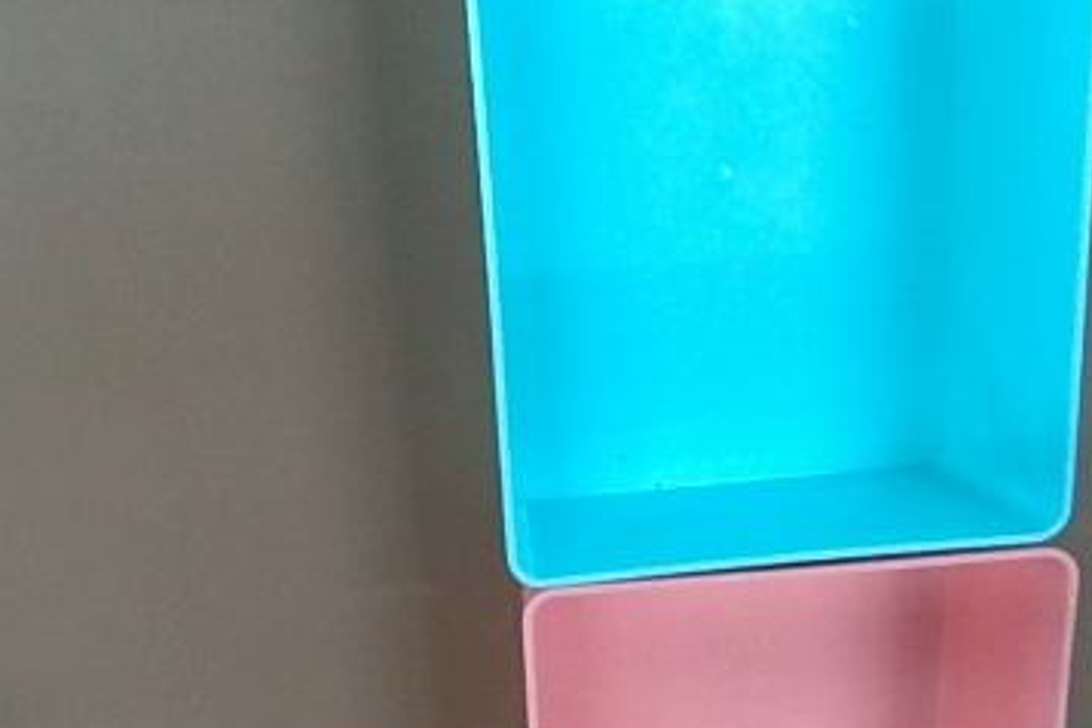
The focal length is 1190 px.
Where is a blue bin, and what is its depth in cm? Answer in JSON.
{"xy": [787, 26], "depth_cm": 54.3}
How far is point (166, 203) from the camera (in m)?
0.565
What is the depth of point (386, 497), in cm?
60.5
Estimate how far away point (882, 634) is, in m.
0.627
